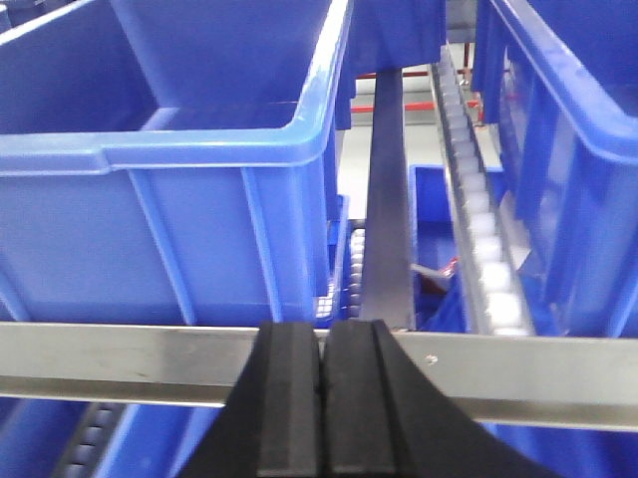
Query: Estimate how far from the lens the shelf rail at pixel (120, 358) is. No need to be exact.
Result: The camera is 38 centimetres from the shelf rail at pixel (120, 358).
Query: Estimate how far from the lens the spot at pixel (531, 130) is. No need to be exact.
Result: The camera is 38 centimetres from the spot at pixel (531, 130).
Query: Estimate how far from the lens the spot at pixel (281, 250) is. No need to be exact.
Result: The camera is 33 centimetres from the spot at pixel (281, 250).
